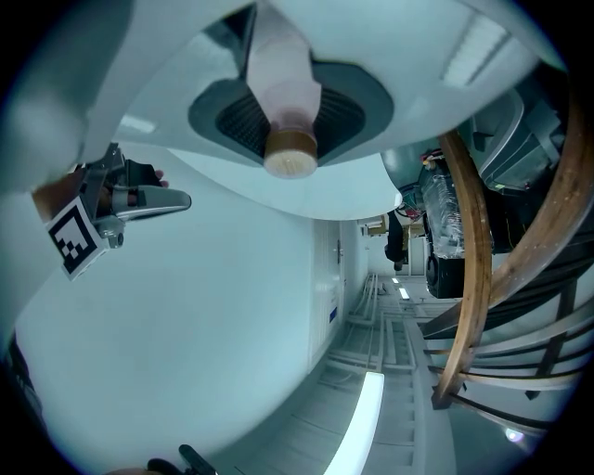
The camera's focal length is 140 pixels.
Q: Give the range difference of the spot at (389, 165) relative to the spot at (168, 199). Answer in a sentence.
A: The distance from the camera to the spot at (389, 165) exceeds that to the spot at (168, 199) by 119.8 centimeters.
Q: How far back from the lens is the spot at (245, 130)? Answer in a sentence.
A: Measured from the camera, the spot at (245, 130) is 6.6 centimeters away.
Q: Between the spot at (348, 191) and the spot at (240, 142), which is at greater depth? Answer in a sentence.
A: Between the spot at (348, 191) and the spot at (240, 142), the more distant from the lens is the spot at (348, 191).
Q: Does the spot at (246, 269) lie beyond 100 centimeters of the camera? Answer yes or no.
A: no
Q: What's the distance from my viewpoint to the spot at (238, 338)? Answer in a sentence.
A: The distance between the lens and the spot at (238, 338) is 49.0 centimeters.
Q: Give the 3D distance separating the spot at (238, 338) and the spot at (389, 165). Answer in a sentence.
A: The vector from the spot at (238, 338) to the spot at (389, 165) has a length of 199.9 centimeters.
